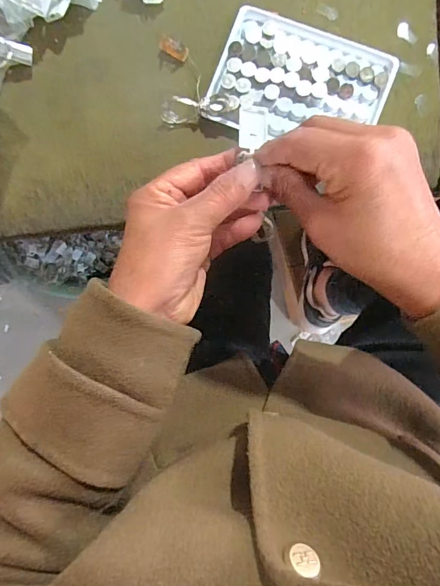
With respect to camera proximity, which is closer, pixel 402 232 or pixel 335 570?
pixel 335 570

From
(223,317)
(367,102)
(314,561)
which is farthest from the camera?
(223,317)

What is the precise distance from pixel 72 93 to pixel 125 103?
0.043m

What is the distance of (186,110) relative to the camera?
0.306 m

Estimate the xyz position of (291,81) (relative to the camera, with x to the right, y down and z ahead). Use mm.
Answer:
(54, -161, 303)

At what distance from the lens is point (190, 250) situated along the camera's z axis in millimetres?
239

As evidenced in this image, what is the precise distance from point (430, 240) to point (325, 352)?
0.649ft

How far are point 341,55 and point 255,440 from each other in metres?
0.285

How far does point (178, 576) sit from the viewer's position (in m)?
0.167

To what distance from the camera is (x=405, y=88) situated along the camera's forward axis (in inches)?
12.30

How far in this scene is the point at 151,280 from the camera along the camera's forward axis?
0.761ft

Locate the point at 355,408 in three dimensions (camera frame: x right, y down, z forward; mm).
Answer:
(119, 102, 350)

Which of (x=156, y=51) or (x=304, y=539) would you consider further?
(x=156, y=51)

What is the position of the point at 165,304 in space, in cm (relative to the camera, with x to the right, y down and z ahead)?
(-3.3, 0.7, 24.0)

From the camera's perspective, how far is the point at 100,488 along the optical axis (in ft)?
0.775

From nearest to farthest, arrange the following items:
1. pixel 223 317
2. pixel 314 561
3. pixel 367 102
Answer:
1. pixel 314 561
2. pixel 367 102
3. pixel 223 317

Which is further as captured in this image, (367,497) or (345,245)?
(345,245)

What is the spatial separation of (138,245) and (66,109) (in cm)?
16.0

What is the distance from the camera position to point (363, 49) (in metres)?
0.306

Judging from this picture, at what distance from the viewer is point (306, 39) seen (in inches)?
12.13

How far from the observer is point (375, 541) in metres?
0.169

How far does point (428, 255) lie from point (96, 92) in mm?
273

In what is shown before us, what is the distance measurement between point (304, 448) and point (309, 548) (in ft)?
0.148
